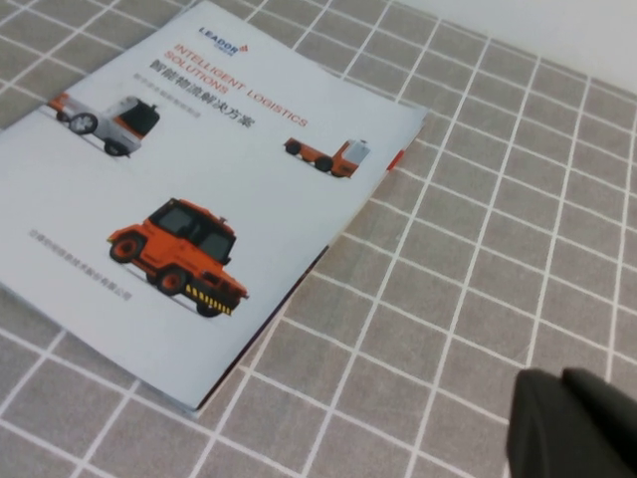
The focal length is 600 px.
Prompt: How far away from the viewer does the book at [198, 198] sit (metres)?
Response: 0.385 m

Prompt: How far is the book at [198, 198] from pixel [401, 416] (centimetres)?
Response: 18.2 cm

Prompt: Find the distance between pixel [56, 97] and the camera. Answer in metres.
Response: 0.409 m

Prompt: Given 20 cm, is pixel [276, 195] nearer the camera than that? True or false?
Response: False

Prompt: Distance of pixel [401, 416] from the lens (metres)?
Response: 0.328 m

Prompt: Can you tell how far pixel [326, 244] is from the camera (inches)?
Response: 15.1 in

